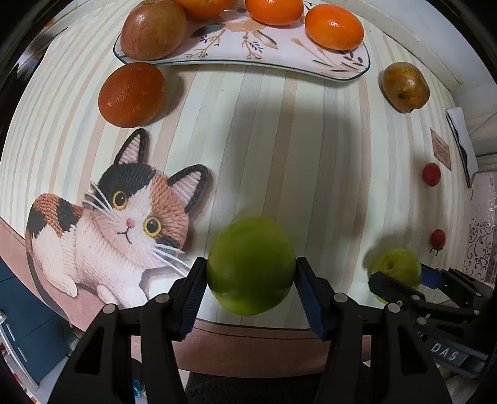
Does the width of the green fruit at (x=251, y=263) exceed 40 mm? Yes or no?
yes
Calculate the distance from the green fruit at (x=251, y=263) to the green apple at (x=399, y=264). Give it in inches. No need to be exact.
5
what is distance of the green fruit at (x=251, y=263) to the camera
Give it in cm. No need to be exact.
9
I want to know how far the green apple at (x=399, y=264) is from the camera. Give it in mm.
116
